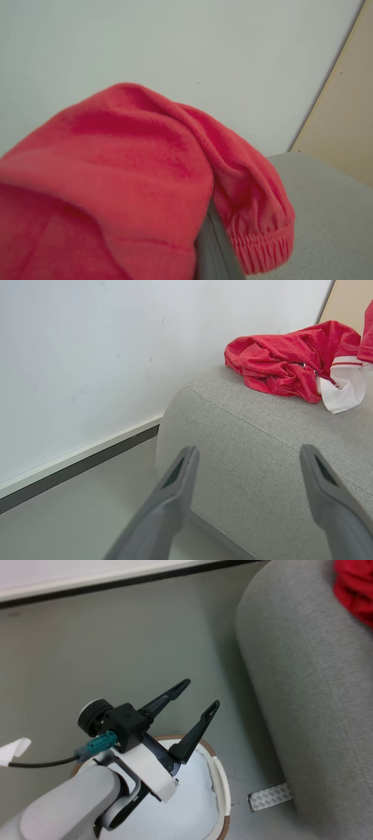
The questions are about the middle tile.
Compare point (x=285, y=307) with the white sleeve at (x=344, y=387): which one is closer to the camera?
Answer: white sleeve at (x=344, y=387)
Work out how much farther point (x=289, y=542) lies from the camera than point (x=338, y=492) does. In millimetres, please. Just the number.
Answer: 279
depth check: point (x=143, y=426) beyond point (x=122, y=515)? True or false?
Answer: True
Tell me how far it is between the white sleeve at (x=344, y=387) and point (x=285, y=307). In millimetres, please. Just the number.
Answer: 880
depth of point (x=32, y=545)
In millimetres, please. Just the number.
Answer: 526
